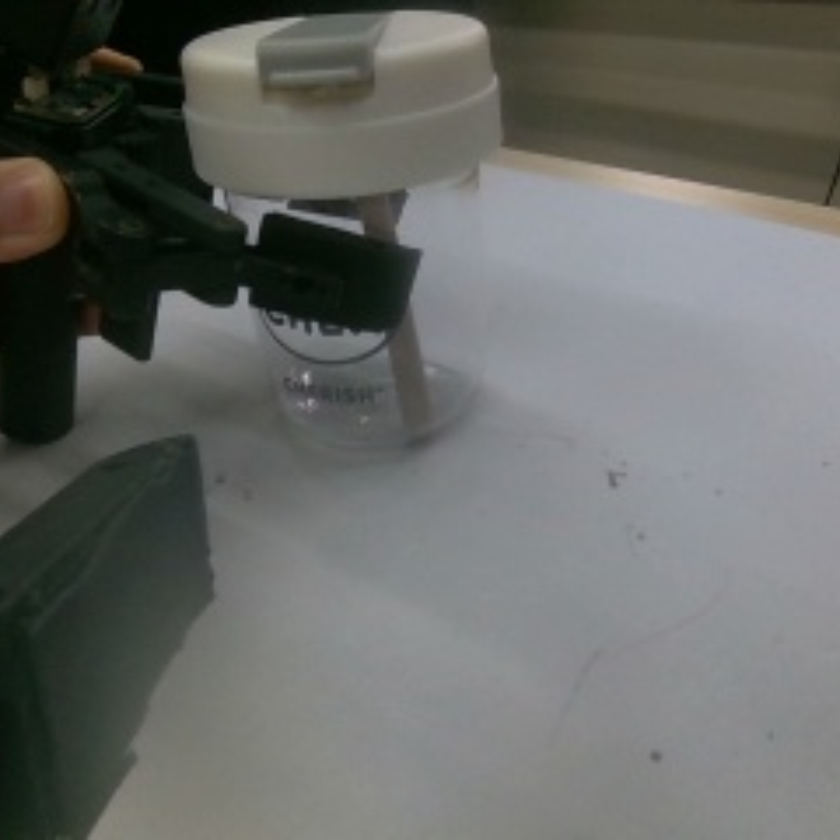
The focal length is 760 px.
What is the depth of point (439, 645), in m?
0.176
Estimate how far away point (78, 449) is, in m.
0.245
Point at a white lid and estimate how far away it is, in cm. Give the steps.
Pixel: (386, 131)
Edge pixels: (187, 116), (495, 96)
Size in the image = √((495 − 187)² + (116 − 96)²) = 309 px
True size ≈ 7.5 cm
Distance = focal length × true size / size in the image = 760 × 7.5 / 309 = 18.4 cm
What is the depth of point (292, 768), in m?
0.152
